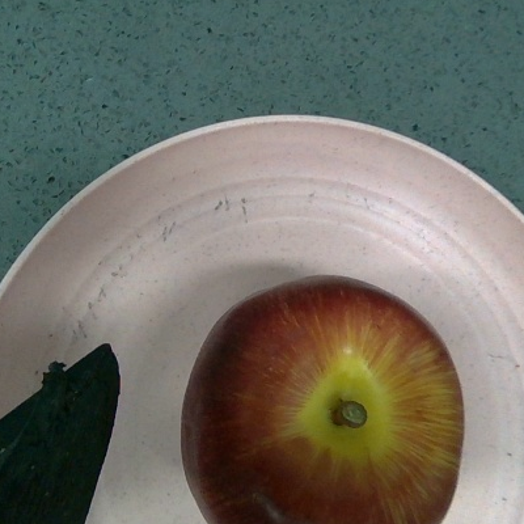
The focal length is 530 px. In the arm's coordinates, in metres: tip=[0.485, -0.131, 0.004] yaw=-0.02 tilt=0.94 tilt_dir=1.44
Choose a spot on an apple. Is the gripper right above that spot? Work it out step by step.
Apple: at (324, 427)
Where the gripper would land: (310, 387)
Gap right in the picture ≈ 0.003 m
Gap up in the picture ≈ -0.009 m
Picture right, in the arm's axes = (cos(yaw), sin(yaw)) = (cos(-0.02), sin(-0.02)) = (1.000, -0.020)
Picture up, in the arm's axes = (-sin(yaw), cos(yaw)) = (0.020, 1.000)
Move = gap right × picture right + gap up × picture up = 0.003 × (1.000, -0.020) + (-0.009) × (0.020, 1.000) = (0.003, -0.009) m
Goal = tip + move = (0.485, -0.131) + (0.003, -0.009) = (0.488, -0.140) m
Length of the move = √(0.003² + (-0.009)²) = 0.009 m
Lined up (within 0.02 m)? 0.009 < 0.02, so yes
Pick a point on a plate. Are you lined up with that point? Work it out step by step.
Plate: at (296, 198)
Where the gripper would land: (310, 387)
Gap right in the picture ≈ 0.007 m (as if seen from straight overhead; perspective puts the point's pixel left of the landing spot)
Gap up in the picture ≈ 0.084 m
Picture right, in the arm's axes = (cos(yaw), sin(yaw)) = (cos(-0.02), sin(-0.02)) = (1.000, -0.020)
Picture up, in the arm's axes = (-sin(yaw), cos(yaw)) = (0.020, 1.000)
Move = gap right × picture right + gap up × picture up = 0.007 × (1.000, -0.020) + 0.084 × (0.020, 1.000) = (0.009, 0.084) m
Goal = tip + move = (0.485, -0.131) + (0.009, 0.084) = (0.494, -0.047) m
Length of the move = √(0.009² + 0.084²) = 0.084 m
Lined up (within 0.02 m)? 0.084 ≥ 0.02, so no
